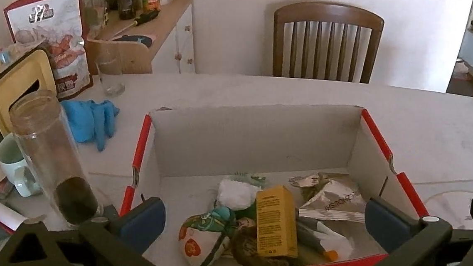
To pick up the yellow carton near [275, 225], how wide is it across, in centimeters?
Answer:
3.5 cm
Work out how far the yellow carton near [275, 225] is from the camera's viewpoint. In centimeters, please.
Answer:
26.2 cm
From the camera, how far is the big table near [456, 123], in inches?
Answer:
19.7 in
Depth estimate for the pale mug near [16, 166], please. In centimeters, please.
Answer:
27.0 cm
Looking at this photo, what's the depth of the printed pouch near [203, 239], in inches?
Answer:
10.2 in
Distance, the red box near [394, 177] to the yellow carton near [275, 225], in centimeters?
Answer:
12.0 cm
